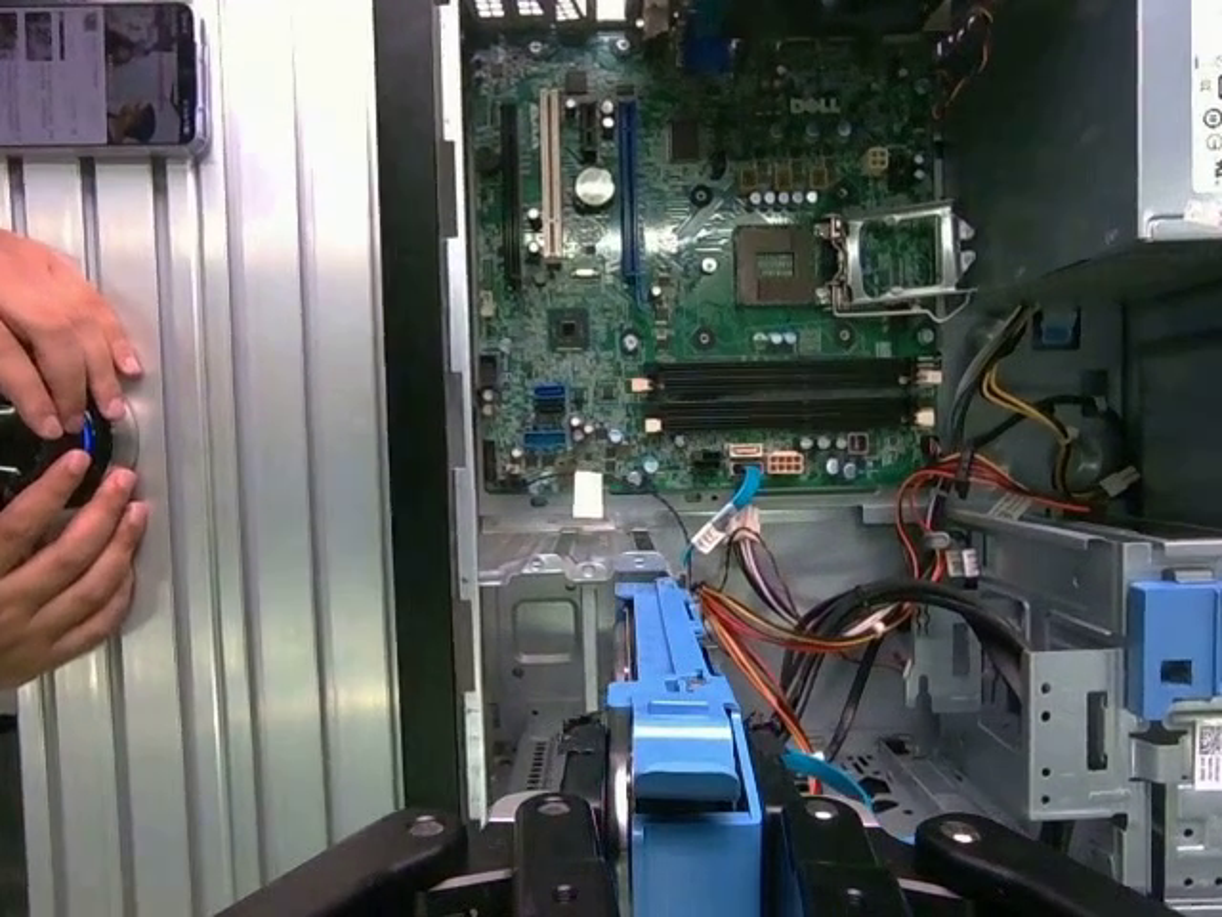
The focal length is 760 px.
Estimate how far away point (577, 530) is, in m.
0.38
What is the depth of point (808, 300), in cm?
39.6
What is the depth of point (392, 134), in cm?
24.2
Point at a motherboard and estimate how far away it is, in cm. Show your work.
Location: (711, 243)
Edges: (713, 63), (713, 488)
Size in the image = 488 - 63 = 425 px
Physical size ≈ 22.2 cm
Depth = focal length · physical size / size in the image = 760 · 22.2 / 425 = 39.7 cm
